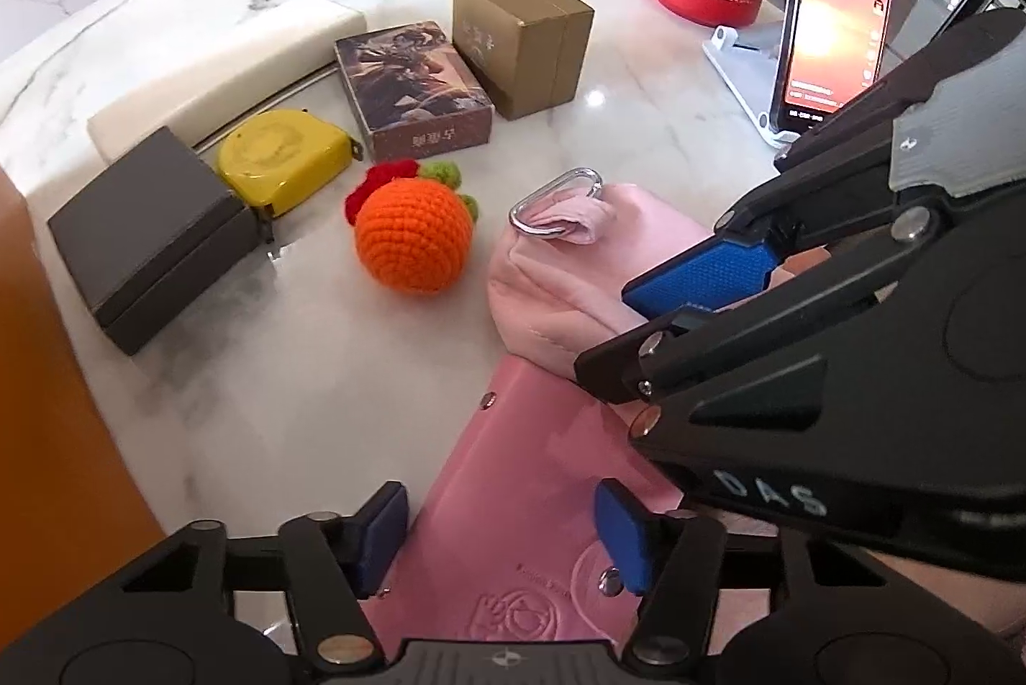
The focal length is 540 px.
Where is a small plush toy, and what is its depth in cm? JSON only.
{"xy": [409, 216], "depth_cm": 16.7}
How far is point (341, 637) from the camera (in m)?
0.061
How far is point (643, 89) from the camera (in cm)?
27.2
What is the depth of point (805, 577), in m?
0.068
